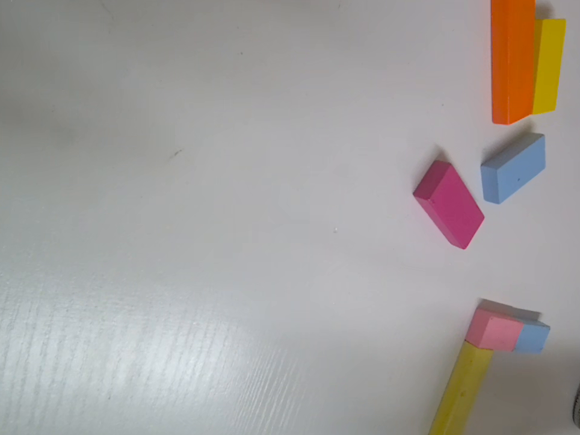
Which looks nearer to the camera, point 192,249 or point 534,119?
point 192,249

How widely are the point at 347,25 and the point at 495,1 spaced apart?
0.116 metres

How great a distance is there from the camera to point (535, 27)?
261 mm

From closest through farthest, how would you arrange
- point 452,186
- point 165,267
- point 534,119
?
point 165,267 < point 452,186 < point 534,119

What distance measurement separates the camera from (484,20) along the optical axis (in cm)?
25.2

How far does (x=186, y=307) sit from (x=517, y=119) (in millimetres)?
245

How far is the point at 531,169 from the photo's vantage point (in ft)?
0.957

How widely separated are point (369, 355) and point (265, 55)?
7.56 inches

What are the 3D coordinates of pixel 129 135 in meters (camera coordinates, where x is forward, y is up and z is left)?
(0.177, 0.031, 0.064)

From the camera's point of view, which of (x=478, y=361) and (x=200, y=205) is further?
(x=478, y=361)

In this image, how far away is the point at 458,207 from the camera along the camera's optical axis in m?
0.262

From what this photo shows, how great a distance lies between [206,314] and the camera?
8.30 inches

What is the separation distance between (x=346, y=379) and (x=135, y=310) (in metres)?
0.147

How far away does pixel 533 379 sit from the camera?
411mm

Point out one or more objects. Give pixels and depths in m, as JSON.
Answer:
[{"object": "long yellow block", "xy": [460, 394], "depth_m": 0.322}, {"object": "tabletop", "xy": [21, 189], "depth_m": 0.166}]

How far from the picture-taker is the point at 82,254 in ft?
0.588

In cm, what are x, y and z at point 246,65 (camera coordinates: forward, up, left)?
(19.2, 6.4, 1.8)

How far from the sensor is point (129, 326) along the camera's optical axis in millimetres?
195
